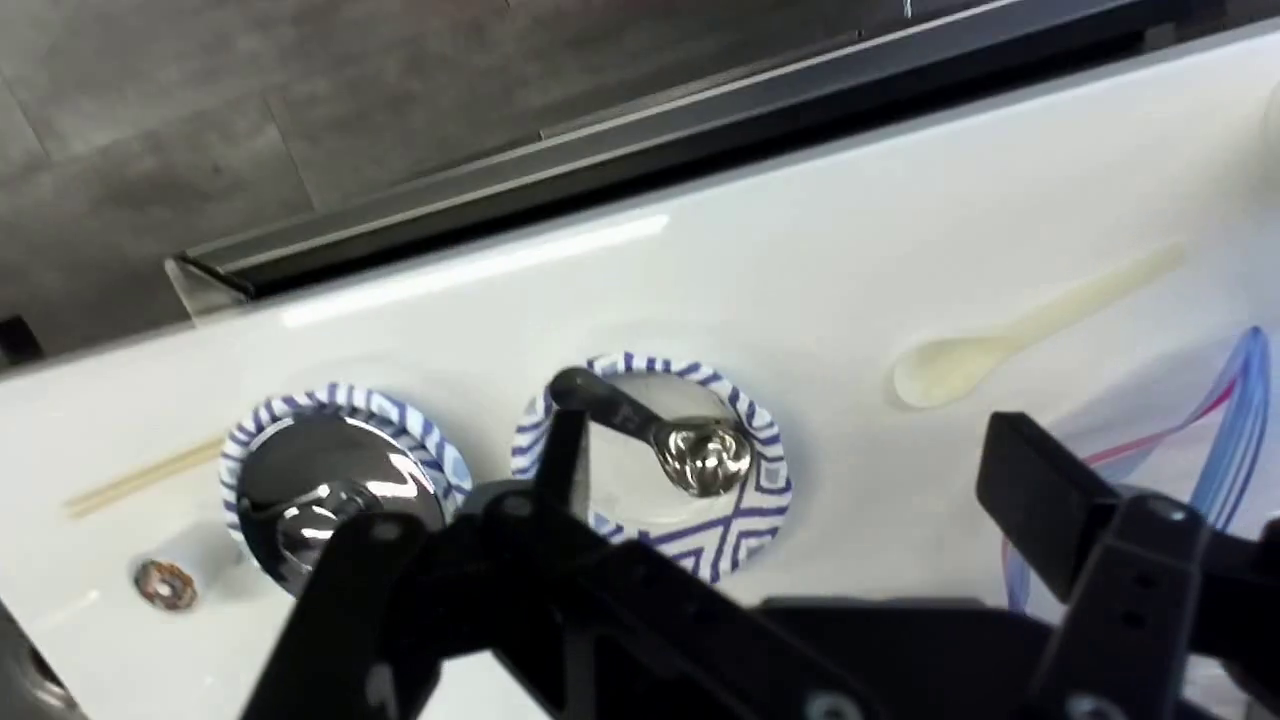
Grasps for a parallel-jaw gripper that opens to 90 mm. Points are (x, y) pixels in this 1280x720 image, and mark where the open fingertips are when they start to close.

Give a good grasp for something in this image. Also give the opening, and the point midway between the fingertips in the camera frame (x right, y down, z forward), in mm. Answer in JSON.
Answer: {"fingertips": [[646, 452], [794, 398]], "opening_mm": 88, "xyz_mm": [40, 35, 401]}

